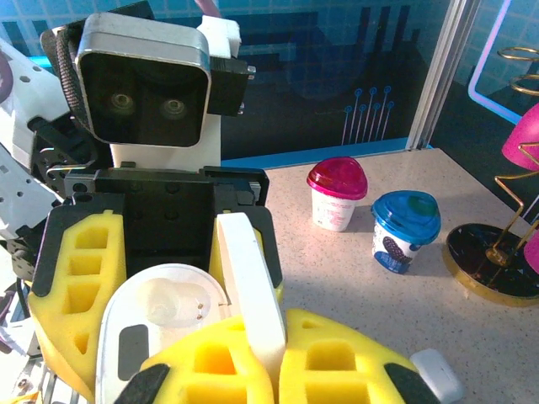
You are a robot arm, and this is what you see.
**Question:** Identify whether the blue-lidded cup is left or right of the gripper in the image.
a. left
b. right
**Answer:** b

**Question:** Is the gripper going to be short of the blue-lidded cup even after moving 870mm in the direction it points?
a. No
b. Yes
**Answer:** a

